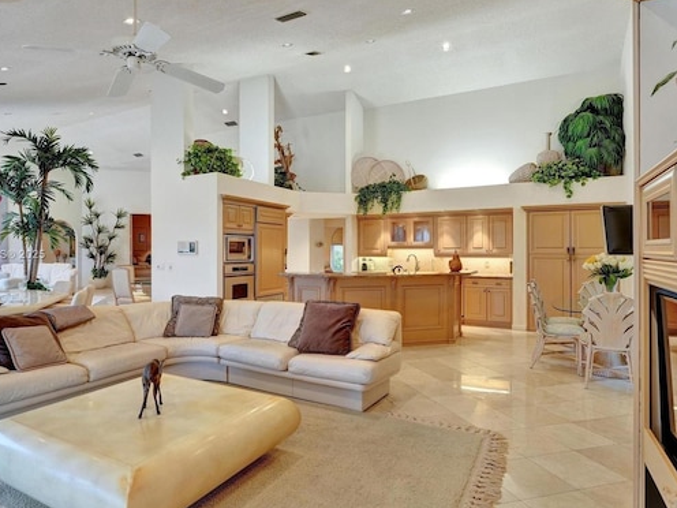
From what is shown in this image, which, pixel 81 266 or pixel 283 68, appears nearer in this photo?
pixel 283 68

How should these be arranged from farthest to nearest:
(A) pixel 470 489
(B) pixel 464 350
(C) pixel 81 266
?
1. (C) pixel 81 266
2. (B) pixel 464 350
3. (A) pixel 470 489

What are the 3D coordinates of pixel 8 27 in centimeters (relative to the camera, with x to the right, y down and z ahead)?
(-329, -225, 432)

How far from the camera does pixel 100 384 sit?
3.74 m

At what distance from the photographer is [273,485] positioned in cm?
265

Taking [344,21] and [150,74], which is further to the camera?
[150,74]

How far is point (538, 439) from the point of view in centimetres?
344

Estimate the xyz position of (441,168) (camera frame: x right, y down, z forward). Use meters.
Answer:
(1.99, -1.67, 9.08)

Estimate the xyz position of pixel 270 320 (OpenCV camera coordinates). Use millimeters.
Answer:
(-722, 700, 4771)

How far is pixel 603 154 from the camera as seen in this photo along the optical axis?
729 centimetres

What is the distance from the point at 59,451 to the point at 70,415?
1.54 feet

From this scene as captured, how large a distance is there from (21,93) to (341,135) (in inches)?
225

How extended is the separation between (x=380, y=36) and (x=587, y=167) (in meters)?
3.82

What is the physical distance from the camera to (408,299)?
6462 millimetres

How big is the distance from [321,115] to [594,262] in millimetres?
6392

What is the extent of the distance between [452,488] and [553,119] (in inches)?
288

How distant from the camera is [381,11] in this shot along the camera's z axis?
5.45m

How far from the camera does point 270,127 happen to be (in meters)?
7.83

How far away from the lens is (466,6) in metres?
5.62

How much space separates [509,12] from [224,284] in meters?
5.27

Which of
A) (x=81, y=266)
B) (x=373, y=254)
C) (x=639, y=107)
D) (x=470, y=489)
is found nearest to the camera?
(x=639, y=107)

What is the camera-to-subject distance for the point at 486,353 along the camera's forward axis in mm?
6233

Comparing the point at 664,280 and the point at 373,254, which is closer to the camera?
the point at 664,280
